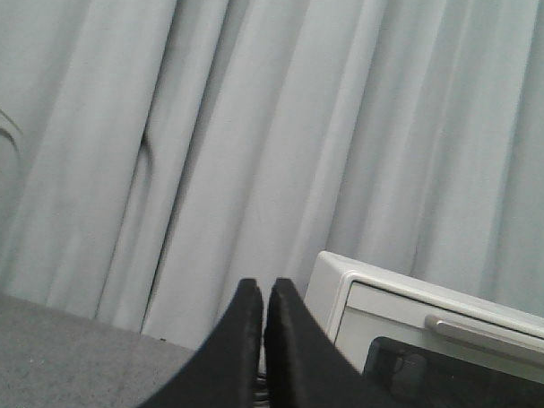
range to point (14, 30): 691 millimetres
point (340, 180) observed depth: 709 millimetres
straight-line distance point (14, 30) to point (492, 270): 852 millimetres
measured depth of point (202, 325): 694 millimetres
point (245, 108) depth estimate: 693 millimetres
nearer to lens (point (492, 270) / point (481, 394)): point (481, 394)
viewer distance to point (30, 86): 691 millimetres
line length point (30, 86) to point (202, 325): 460 millimetres
